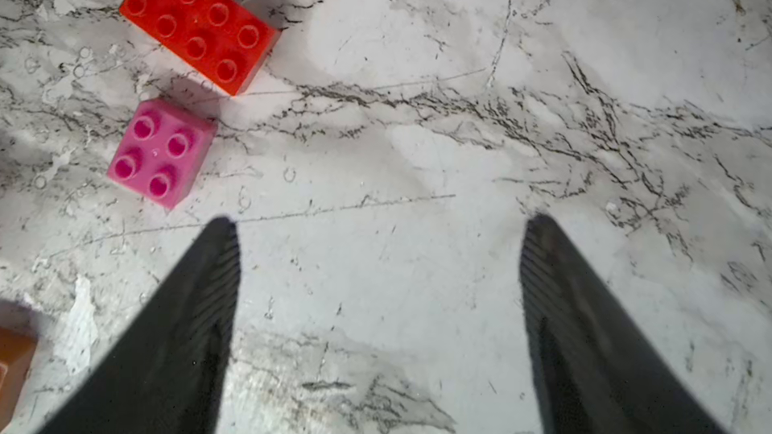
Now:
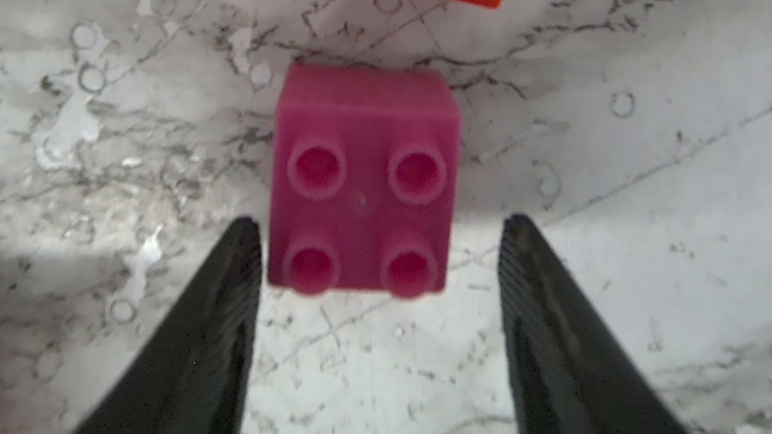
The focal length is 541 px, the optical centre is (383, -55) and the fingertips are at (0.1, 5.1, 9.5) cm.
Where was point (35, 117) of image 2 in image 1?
[50, 78]
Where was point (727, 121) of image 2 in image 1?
[334, 204]
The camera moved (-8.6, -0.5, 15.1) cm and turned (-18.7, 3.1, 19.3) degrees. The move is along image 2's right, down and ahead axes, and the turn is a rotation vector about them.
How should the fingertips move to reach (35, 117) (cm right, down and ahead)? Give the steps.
In image 1: (50, 78)
Lens distortion: small
Corrected for the turn = (50, 78) rotated by (18.7, -3.1, -19.3) degrees = (62, 8)
Shift in y = 8 - 117 = -109 px
Pixels from centre = 8 - (-55) = 63 px
Depth = (focal length * move down - pixels from centre * move ahead) / shift = (541 * (-0.5) - 63 * 15.1) / (-109) = (-270.5 - 951.3) / (-109) = -1221.8 / (-109) = 11.2 cm
Right of the camera: about -7.2 cm
Down from the camera: about 3.3 cm
Offset = (right, down, depth) - fingertips = (-7.2, 3.3, 11.2) - (0.1, 5.1, 9.5) = (-7.3, -1.8, 1.7) cm
Between the fingers? no
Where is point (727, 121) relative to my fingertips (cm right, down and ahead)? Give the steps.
In image 1: (334, 204)
Lens distortion: small
Corrected for the turn = (334, 204) rotated by (18.7, -3.1, -19.3) degrees = (363, 20)
Shift in x = 363 - 727 = -364 px
Pixels from centre = 363 - 383 = -20 px
Depth = (focal length * move right - pixels from centre * move ahead) / shift = (541 * (-8.6) - (-20) * 15.1) / (-364) = (-4652.6 - (-302)) / (-364) = -4350.6 / (-364) = 12.0 cm
Right of the camera: about 7.6 cm
Down from the camera: about 3.7 cm
Offset = (right, down, depth) - fingertips = (7.6, 3.7, 12.0) - (0.1, 5.1, 9.5) = (7.5, -1.4, 2.5) cm
Between the fingers? no
